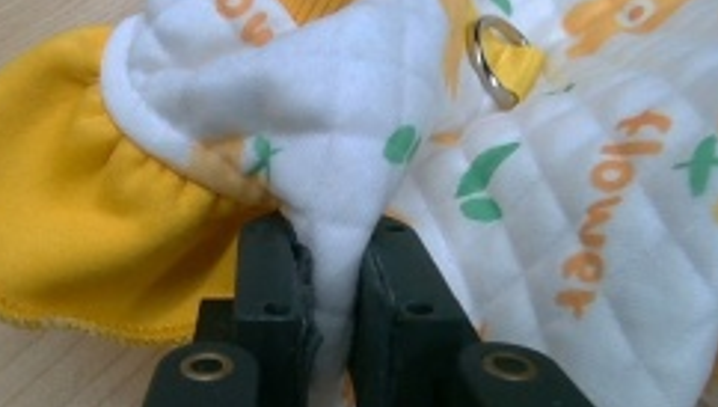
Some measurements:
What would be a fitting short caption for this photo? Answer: Black gripper pinching a quilted, printed garment
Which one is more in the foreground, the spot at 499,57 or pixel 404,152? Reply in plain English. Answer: Pixel 404,152, I think.
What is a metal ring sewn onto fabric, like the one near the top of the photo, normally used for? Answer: It is normally used for attaching something, such as a clip or strap.
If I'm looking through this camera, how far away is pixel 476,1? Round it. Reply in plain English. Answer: 17 cm.
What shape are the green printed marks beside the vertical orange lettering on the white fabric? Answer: They are shaped like leaves.
